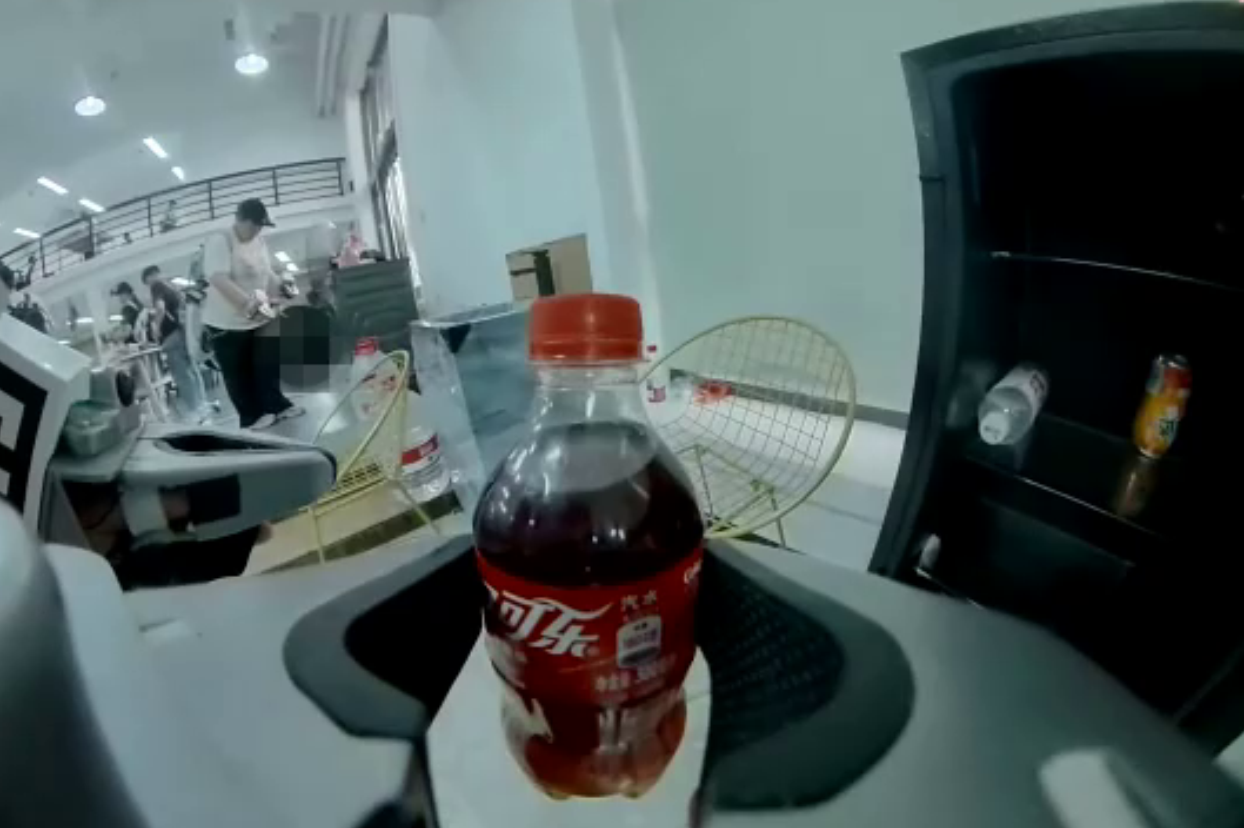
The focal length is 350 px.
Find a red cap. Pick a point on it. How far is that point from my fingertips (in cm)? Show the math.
Where the fingertips would meet: pixel (568, 533), depth ≈ 10.7 cm
Red cap: pixel (570, 325), depth ≈ 9.3 cm
Ahead = object depth - fingertip depth = 9.3 - 10.7 = -1.4 cm
Right of the fingertips ≈ 0.2 cm
Down from the fingertips ≈ -6.4 cm
Straight-line distance = √(ahead² + right² + down²) = √((-1.4)² + 0.2² + (-6.4)²) = 6.6 cm
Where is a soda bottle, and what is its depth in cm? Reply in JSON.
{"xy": [586, 518], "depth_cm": 8.0}
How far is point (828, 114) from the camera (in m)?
0.647
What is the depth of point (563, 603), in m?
0.075
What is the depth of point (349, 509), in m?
1.330
